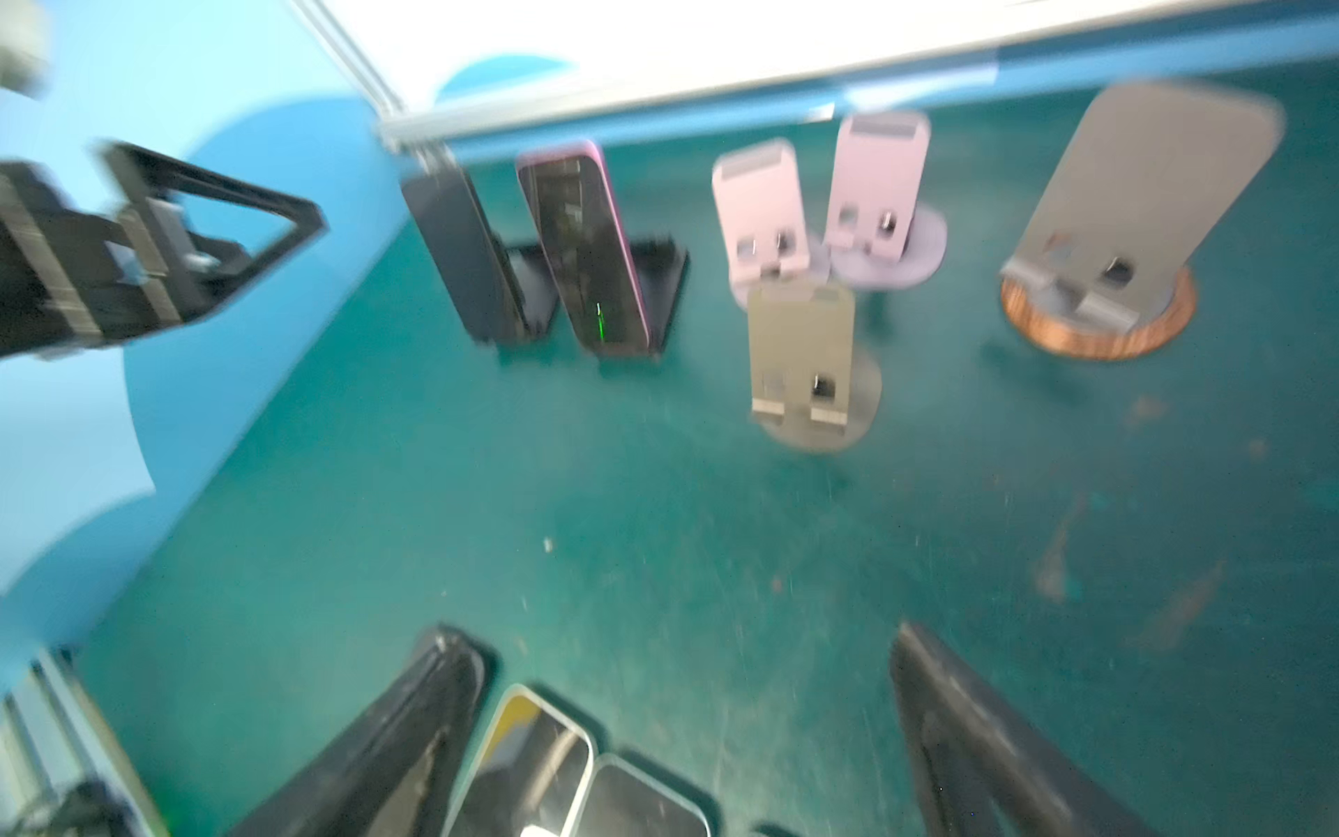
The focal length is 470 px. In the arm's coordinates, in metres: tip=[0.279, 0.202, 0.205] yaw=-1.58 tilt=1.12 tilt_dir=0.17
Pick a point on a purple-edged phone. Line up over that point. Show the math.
Purple-edged phone: pixel (565, 178)
Spot straight below the gripper: (796, 707)
Error right in the image ≈ -0.093 m
Error up in the image ≈ 0.279 m
Image right, in the arm's axes = (cos(yaw), sin(yaw)) = (cos(-1.58), sin(-1.58)) = (-0.009, -1.000)
Image up, in the arm's axes = (-sin(yaw), cos(yaw)) = (1.000, -0.009)
Move = error right * image right + error up * image up = -0.093 * (-0.009, -1.000) + 0.279 * (1.000, -0.009) = (0.280, 0.090) m
Goal = tip + move = (0.279, 0.202) + (0.280, 0.090) = (0.559, 0.292) m
Distance to move = sqrt(0.280^2 + 0.090^2) = 0.294 m
Lined up to begin with (within 0.02 m)? 0.294 >= 0.02, so no
